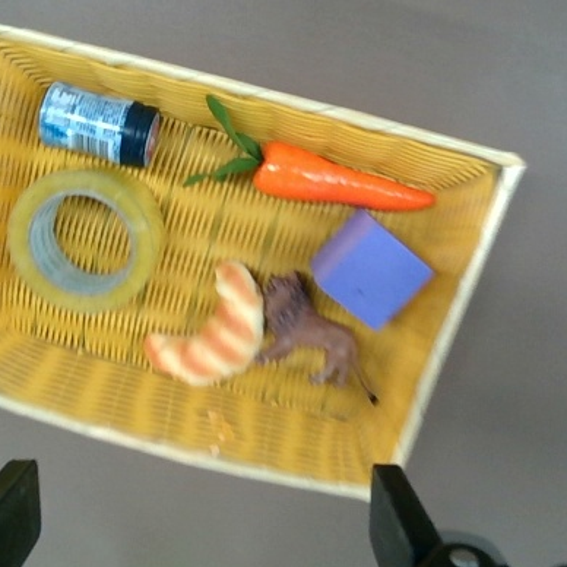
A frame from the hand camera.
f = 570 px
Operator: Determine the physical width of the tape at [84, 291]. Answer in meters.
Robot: 0.114 m
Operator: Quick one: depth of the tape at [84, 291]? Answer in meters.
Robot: 0.443 m
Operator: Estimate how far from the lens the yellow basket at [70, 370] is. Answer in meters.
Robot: 0.456 m
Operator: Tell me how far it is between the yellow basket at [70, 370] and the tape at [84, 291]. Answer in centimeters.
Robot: 6.7 cm
